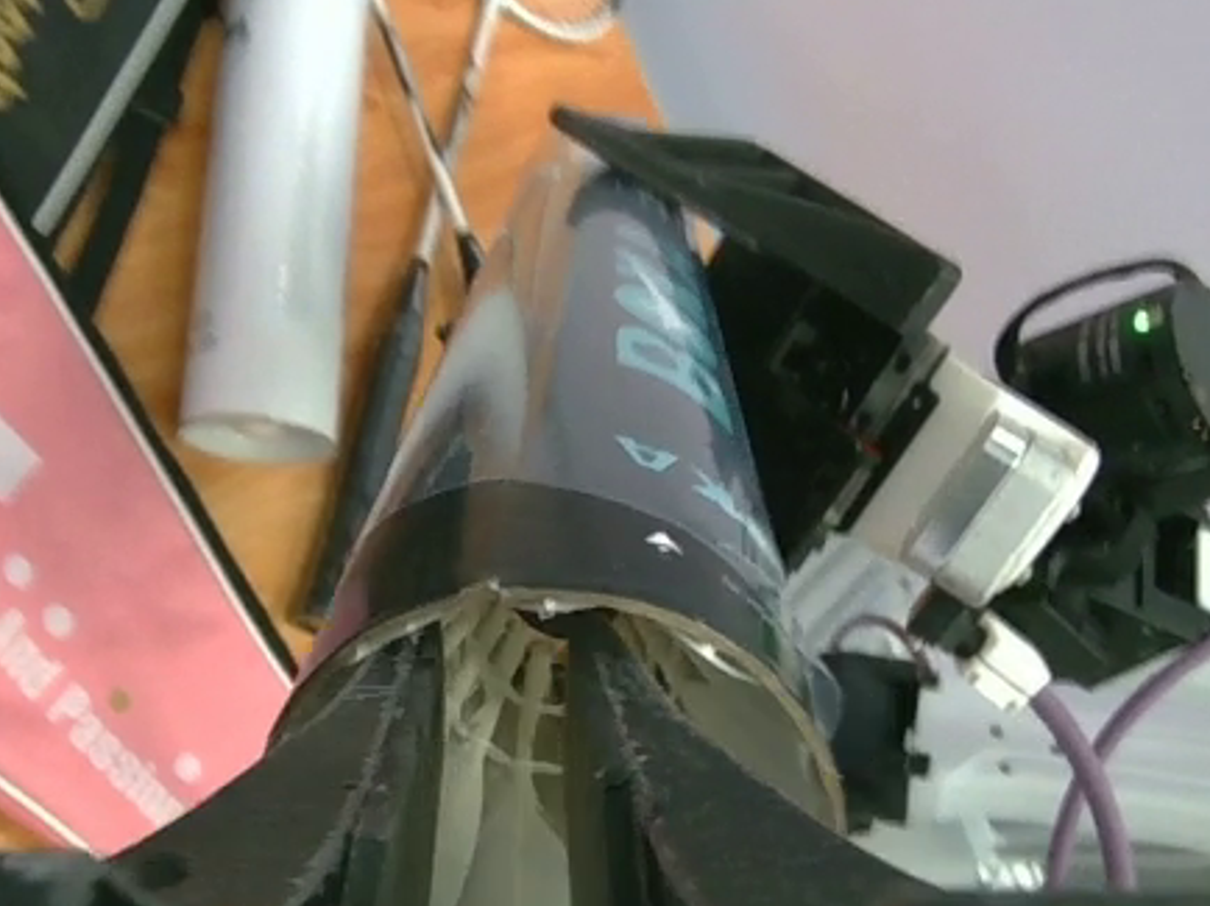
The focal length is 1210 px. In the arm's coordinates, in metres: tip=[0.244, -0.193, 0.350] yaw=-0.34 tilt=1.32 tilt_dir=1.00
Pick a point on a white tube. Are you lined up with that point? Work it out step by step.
White tube: pixel (266, 333)
Spot straight below the gripper: (501, 626)
Gap right in the image: about 0.129 m (measured in the arm's xy plane; from this camera angle, the point appears left of the landing spot)
Gap up in the image: about 0.191 m
Image right, in the arm's axes = (cos(yaw), sin(yaw)) = (cos(-0.34), sin(-0.34)) = (0.943, -0.333)
Image up, in the arm's axes = (-sin(yaw), cos(yaw)) = (0.333, 0.943)
Move = gap right * image right + gap up * image up = 0.129 * (0.943, -0.333) + 0.191 * (0.333, 0.943) = (0.185, 0.137) m
Target = tip + move = (0.244, -0.193) + (0.185, 0.137) = (0.429, -0.056) m
Distance to move = sqrt(0.185^2 + 0.137^2) = 0.230 m
Lined up (within 0.02 m)? 0.230 >= 0.02, so no
